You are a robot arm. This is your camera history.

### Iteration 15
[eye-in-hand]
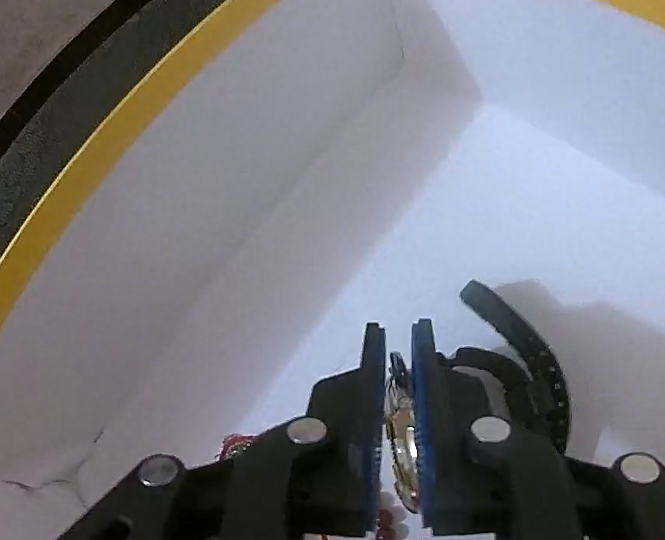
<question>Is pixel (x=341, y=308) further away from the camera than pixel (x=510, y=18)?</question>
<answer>Yes.</answer>
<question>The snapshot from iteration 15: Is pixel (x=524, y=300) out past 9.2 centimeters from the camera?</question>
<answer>Yes.</answer>

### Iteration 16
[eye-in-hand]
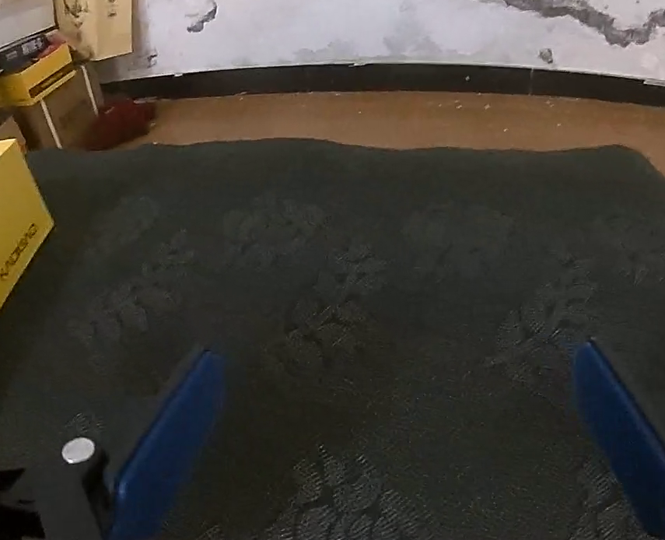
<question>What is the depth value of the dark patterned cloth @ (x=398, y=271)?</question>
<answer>Roughly 36.5 centimeters.</answer>
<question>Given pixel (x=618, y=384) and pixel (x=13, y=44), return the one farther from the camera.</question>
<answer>Pixel (x=13, y=44).</answer>
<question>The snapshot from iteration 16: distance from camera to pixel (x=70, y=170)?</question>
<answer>Roughly 54.0 centimeters.</answer>
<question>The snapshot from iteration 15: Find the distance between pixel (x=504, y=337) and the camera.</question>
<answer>Roughly 17.0 centimeters.</answer>
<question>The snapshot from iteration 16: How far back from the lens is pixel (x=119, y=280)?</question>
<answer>Roughly 39.0 centimeters.</answer>
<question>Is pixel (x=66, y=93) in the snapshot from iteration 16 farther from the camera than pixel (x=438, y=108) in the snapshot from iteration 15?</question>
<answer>Yes.</answer>
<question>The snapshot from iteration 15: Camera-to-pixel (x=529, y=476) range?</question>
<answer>Roughly 6.7 centimeters.</answer>
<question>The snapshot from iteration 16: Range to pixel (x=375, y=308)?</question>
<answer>Roughly 34.3 centimeters.</answer>
